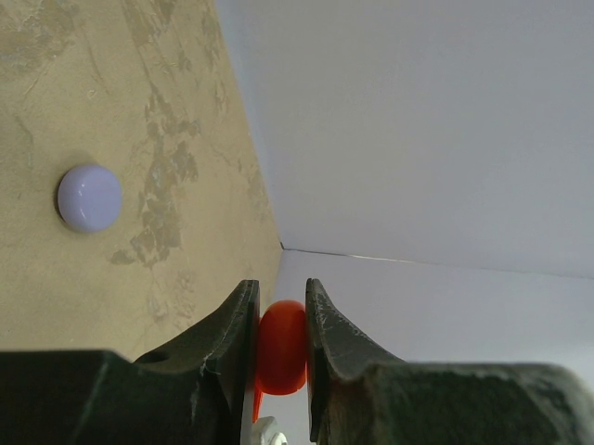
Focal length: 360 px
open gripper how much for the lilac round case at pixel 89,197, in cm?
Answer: Somewhere near 4.5 cm.
